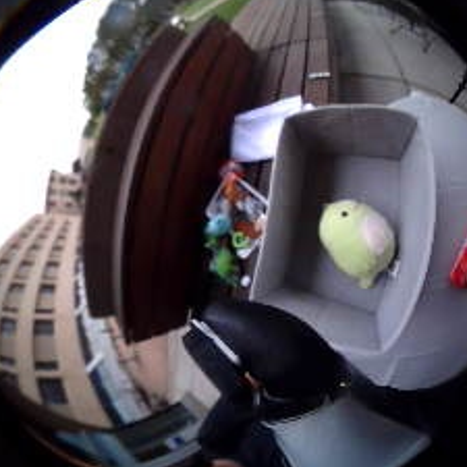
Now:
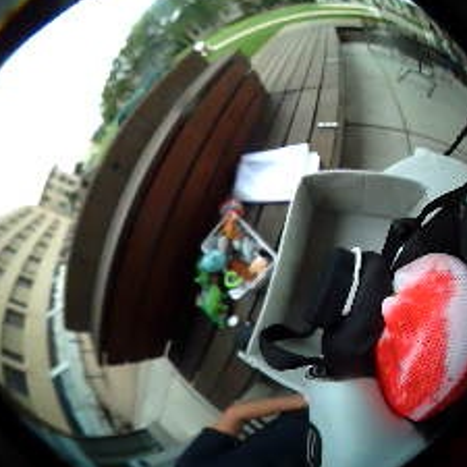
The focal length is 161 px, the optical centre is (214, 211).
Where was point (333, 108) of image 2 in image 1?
[323, 59]
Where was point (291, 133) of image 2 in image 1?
[283, 88]
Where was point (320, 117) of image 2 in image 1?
[311, 68]
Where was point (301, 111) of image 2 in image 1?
[291, 64]
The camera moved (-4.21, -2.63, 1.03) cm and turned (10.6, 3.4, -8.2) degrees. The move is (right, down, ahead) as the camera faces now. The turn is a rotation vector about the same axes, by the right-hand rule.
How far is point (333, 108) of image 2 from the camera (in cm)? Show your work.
Match in image 1: (323, 59)
Lens distortion: too large to triangulate
Depth ≈ 79.1 cm
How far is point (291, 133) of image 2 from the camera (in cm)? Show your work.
Match in image 1: (283, 88)
Lens distortion: too large to triangulate
Depth ≈ 92.1 cm
